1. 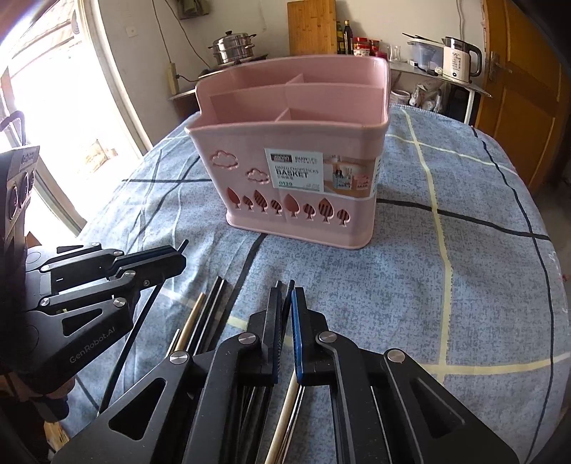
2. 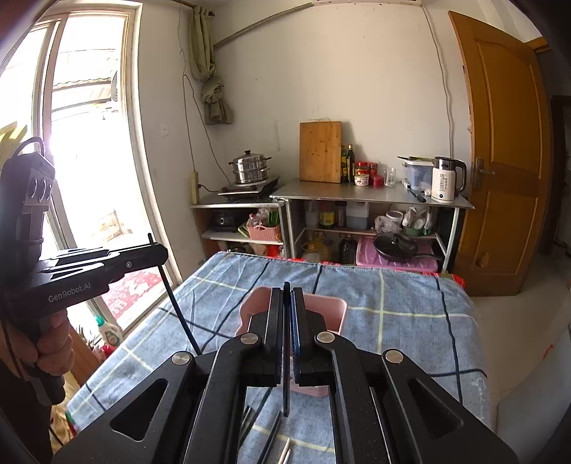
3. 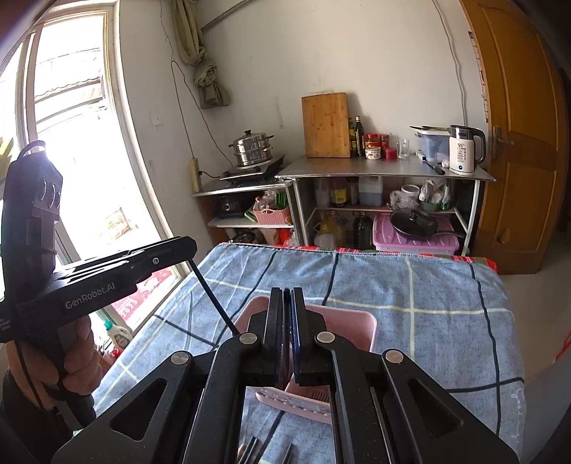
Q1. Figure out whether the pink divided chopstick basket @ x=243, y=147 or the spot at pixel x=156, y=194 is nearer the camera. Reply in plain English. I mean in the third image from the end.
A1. The pink divided chopstick basket @ x=243, y=147 is in front.

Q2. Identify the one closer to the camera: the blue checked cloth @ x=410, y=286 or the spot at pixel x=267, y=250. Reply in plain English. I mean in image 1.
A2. I'd say the blue checked cloth @ x=410, y=286.

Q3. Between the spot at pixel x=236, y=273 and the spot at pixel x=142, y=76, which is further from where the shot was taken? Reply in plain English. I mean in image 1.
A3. The spot at pixel x=142, y=76 lies farther out.

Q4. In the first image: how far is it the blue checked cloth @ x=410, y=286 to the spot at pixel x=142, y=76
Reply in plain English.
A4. ~152.2 cm

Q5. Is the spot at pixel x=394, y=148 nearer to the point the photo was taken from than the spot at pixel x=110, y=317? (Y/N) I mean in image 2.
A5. N

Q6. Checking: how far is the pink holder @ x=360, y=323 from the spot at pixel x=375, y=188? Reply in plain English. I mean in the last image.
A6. Straight line: 126.7 cm.

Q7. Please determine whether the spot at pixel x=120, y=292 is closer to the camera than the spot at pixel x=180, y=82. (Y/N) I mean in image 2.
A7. N

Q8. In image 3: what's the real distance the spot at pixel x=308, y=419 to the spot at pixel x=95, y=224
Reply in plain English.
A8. That's roughly 412.0 cm.

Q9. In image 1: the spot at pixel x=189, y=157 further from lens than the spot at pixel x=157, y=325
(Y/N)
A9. Y

